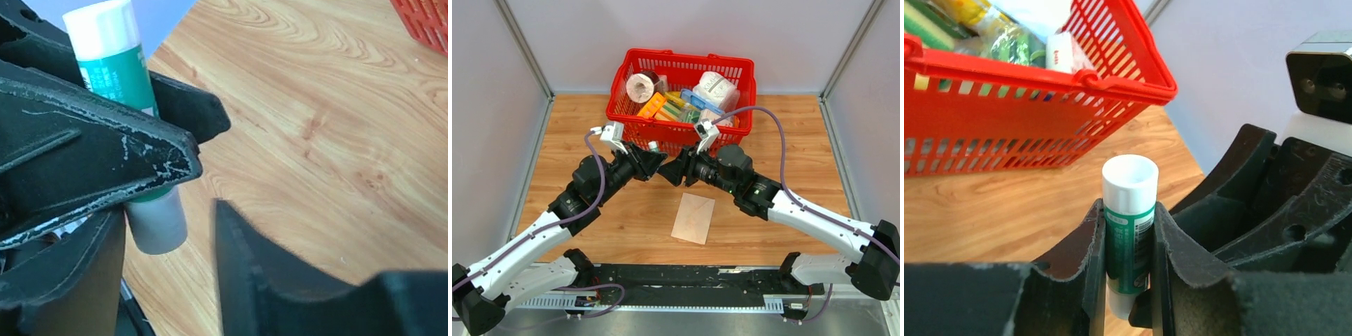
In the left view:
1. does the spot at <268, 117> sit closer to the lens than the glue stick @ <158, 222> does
Nope
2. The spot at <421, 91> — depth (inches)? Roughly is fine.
Estimated at 17 inches.
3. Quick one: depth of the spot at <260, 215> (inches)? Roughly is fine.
18 inches or so.
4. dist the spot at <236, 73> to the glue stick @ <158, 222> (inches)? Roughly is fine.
Somewhere around 17 inches.
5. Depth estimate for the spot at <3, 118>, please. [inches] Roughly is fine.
Somewhere near 5 inches.
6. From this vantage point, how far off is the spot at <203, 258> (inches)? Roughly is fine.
Its depth is about 18 inches.
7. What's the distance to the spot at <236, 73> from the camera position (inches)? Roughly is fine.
I'd estimate 22 inches.
